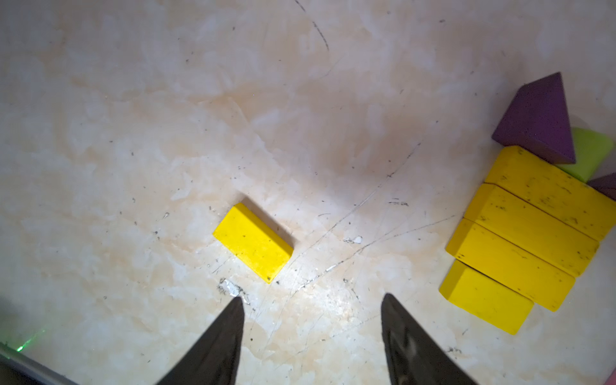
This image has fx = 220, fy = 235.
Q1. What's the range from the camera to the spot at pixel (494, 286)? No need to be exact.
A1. approx. 17 cm

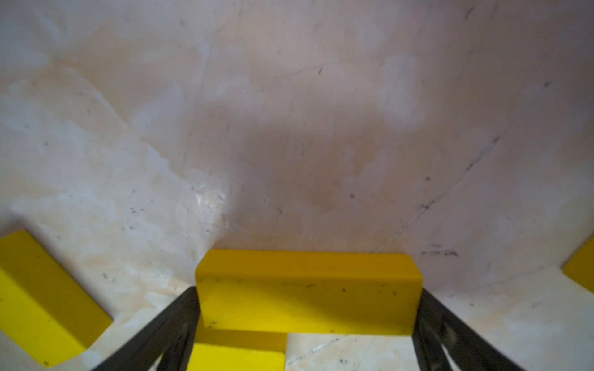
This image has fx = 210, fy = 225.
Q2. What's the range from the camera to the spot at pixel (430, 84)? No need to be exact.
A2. approx. 8 cm

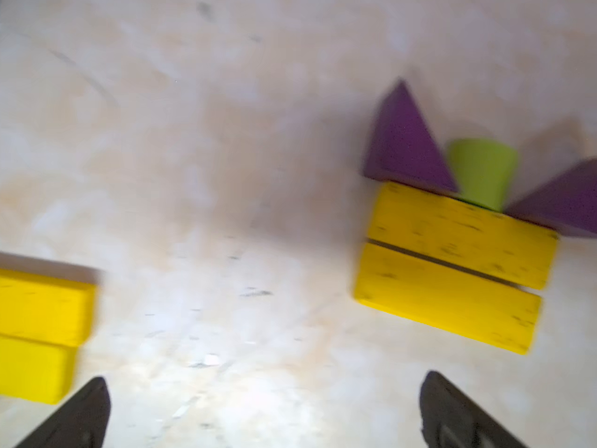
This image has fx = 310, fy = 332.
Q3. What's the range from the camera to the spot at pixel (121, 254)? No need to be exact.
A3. approx. 17 cm

